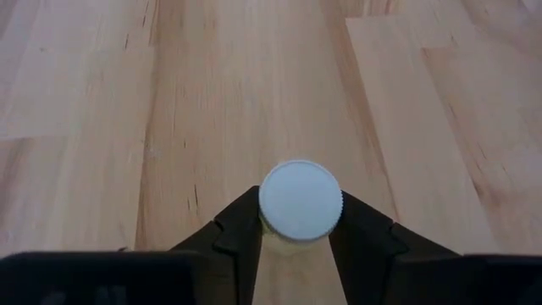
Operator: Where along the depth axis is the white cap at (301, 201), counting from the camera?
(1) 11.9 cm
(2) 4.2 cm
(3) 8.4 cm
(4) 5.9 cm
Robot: (3)
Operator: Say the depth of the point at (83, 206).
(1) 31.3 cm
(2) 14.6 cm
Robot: (2)
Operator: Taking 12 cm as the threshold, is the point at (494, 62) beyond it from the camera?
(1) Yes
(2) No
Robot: (1)
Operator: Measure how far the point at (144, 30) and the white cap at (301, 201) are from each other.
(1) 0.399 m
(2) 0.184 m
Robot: (2)
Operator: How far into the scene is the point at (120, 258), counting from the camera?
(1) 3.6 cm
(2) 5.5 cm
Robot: (1)
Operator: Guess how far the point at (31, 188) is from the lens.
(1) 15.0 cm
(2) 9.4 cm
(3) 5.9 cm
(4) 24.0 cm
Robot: (1)
